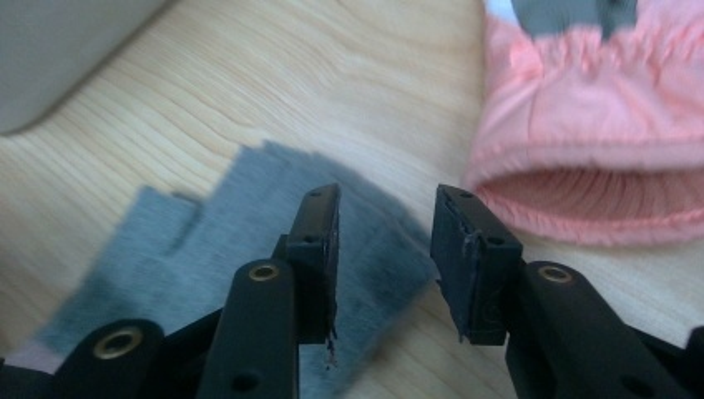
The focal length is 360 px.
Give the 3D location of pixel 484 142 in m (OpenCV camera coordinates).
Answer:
(0.044, -0.019, 0.118)

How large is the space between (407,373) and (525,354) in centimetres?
7.1

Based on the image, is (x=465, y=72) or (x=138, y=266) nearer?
(x=138, y=266)

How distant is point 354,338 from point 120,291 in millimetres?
88

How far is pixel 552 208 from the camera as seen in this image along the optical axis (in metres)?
0.124

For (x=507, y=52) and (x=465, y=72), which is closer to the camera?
(x=507, y=52)

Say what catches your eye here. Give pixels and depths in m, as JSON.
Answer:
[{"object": "grey knit", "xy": [208, 250], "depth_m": 0.139}, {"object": "pink cuff", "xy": [598, 150], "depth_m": 0.096}]

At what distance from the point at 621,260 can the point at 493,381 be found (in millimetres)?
64

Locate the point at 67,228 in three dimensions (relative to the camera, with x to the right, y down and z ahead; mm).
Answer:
(-134, 14, 169)

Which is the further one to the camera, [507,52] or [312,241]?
[507,52]

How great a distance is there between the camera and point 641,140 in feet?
0.308

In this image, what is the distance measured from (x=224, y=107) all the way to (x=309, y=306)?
0.142 metres

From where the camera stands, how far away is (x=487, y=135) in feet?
0.390

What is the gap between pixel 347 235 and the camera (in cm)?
12.0

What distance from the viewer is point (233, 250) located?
0.129 m

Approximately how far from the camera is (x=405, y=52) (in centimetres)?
18.2

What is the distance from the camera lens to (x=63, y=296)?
0.155 meters

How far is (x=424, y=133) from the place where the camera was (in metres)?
0.161
